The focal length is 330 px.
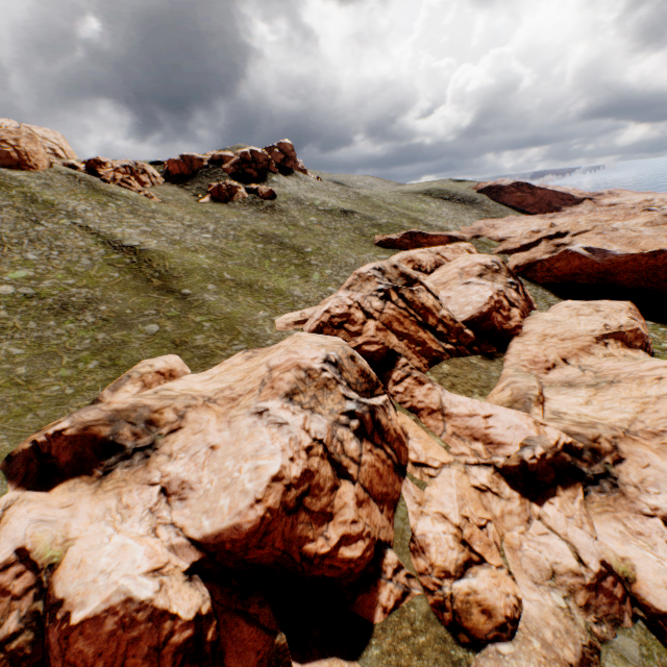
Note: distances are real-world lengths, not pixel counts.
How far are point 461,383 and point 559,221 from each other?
203ft

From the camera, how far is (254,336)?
31453 mm

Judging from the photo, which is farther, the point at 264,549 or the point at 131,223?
the point at 131,223

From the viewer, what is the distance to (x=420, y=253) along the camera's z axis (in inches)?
1925

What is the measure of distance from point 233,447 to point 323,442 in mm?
4545

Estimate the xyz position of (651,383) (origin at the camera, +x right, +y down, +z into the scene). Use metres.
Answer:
(24.31, 3.78, 25.47)

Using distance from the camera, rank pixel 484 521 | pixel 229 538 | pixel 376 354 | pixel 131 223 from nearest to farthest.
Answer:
pixel 229 538 → pixel 484 521 → pixel 376 354 → pixel 131 223

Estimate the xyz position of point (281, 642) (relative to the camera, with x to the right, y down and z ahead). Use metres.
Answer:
(-1.98, 11.84, 12.78)

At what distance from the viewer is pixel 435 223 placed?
226 feet

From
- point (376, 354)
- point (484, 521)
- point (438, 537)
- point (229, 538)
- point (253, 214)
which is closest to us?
point (229, 538)

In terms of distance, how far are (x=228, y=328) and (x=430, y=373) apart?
19.2 m

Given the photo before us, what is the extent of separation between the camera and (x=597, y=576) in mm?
16609

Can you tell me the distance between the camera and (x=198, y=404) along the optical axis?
20.7 meters

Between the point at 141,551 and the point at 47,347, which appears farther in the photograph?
the point at 47,347

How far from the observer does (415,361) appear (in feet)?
98.6

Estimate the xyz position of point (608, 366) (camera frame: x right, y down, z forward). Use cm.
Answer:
(2468, 295, 2997)

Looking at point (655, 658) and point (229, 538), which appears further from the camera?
point (655, 658)

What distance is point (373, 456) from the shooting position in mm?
18625

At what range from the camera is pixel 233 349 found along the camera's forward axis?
29.4m

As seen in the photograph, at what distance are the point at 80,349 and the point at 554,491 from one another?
35.3 metres

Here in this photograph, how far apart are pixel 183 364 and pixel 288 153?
6926 centimetres

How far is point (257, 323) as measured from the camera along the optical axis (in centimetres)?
3322

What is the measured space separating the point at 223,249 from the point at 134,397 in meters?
29.7
